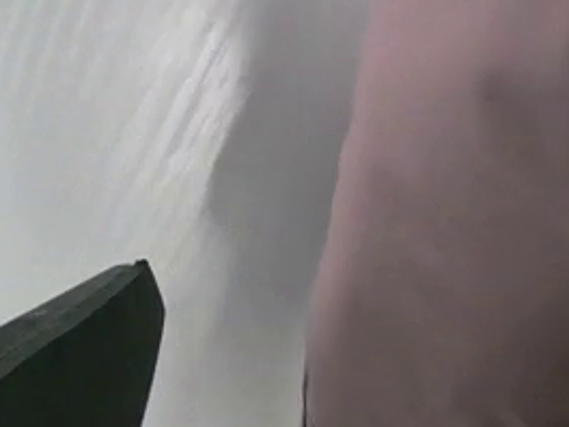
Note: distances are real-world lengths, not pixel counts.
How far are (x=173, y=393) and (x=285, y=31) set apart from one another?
0.077 meters

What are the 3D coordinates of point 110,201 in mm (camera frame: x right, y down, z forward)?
(-31, -2, 180)

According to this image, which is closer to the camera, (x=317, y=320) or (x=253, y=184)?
(x=317, y=320)

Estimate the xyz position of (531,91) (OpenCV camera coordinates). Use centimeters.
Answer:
(3.1, -1.5, 11.2)

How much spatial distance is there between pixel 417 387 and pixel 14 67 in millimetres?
94

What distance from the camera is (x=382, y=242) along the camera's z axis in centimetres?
12.5

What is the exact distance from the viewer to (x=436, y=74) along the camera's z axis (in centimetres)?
11.6

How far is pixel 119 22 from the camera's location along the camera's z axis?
16.7 centimetres

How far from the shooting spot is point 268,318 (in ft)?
0.598

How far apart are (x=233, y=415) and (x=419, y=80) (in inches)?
3.83

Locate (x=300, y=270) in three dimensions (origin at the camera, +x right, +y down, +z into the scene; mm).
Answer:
(4, 11, 177)

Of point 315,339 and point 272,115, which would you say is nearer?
point 315,339

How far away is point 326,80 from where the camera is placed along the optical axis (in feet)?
0.534

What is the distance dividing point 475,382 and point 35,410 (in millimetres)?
56

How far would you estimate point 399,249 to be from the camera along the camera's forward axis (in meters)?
0.124

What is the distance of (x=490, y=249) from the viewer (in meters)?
0.120

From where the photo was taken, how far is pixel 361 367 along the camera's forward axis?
5.16 inches

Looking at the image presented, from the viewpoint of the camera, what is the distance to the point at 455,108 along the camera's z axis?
11.6cm

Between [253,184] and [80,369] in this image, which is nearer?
[80,369]

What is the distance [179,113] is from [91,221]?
0.028m
